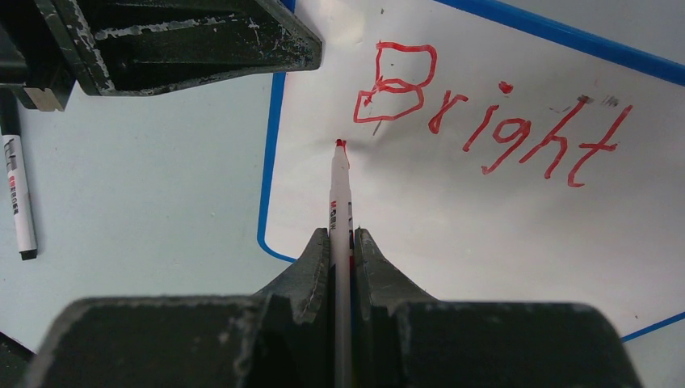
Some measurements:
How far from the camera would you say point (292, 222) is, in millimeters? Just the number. 229
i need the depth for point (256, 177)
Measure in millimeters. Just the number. 286
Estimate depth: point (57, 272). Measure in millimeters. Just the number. 272
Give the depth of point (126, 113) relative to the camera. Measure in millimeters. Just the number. 278
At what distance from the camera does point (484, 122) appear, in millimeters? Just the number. 154
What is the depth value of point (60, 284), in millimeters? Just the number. 273
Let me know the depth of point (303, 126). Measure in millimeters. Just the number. 172
